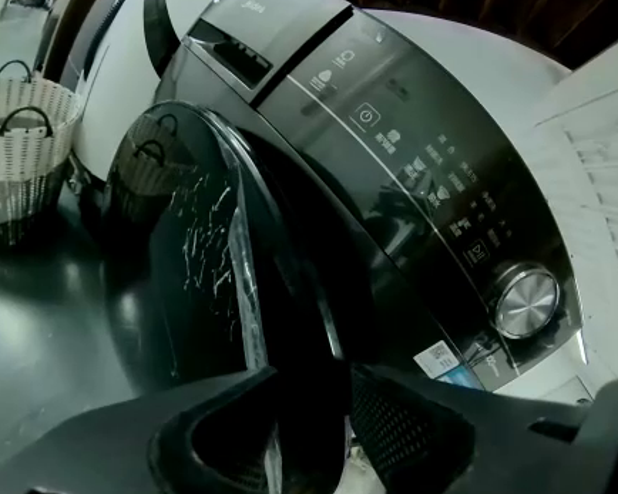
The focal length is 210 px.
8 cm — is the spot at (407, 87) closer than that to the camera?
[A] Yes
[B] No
B
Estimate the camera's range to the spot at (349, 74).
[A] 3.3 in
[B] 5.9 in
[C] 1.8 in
B
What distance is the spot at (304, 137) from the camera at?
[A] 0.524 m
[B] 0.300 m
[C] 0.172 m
C
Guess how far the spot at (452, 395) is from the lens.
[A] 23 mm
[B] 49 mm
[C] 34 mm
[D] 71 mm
B
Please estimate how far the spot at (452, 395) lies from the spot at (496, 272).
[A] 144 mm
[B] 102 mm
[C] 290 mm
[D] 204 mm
A
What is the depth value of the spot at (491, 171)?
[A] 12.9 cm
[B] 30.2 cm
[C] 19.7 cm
A
